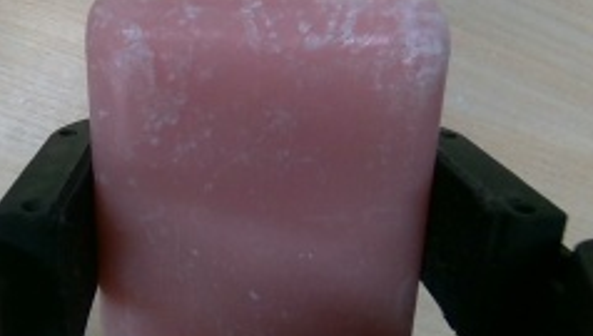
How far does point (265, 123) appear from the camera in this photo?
74mm

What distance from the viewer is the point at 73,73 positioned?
14.1 centimetres

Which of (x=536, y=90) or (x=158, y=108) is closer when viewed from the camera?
(x=158, y=108)

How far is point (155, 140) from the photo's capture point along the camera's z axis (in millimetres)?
74

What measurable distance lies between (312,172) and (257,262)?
1.6 centimetres

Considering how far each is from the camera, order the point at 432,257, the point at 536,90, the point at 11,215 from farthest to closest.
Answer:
1. the point at 536,90
2. the point at 432,257
3. the point at 11,215

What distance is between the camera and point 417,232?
0.086m

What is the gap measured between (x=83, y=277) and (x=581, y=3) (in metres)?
0.139

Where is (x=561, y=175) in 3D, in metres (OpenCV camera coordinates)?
(0.072, 0.001, 0.165)

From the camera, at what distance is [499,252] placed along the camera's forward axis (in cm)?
7.7

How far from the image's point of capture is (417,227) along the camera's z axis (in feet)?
0.281

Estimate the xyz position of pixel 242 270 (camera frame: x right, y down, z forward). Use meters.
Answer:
(-0.008, 0.015, 0.081)

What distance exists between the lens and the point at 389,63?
73 millimetres

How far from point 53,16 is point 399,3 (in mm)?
103

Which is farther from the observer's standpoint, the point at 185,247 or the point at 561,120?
the point at 561,120

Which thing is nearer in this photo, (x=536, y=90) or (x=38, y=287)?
(x=38, y=287)

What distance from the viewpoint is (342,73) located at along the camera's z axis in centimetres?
7.3

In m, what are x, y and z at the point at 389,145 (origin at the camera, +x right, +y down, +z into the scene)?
(0.012, -0.003, 0.078)

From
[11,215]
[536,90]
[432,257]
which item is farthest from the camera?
[536,90]

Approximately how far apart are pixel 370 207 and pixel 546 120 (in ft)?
0.323

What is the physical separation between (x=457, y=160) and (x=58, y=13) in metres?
0.108

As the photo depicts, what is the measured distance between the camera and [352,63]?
72mm
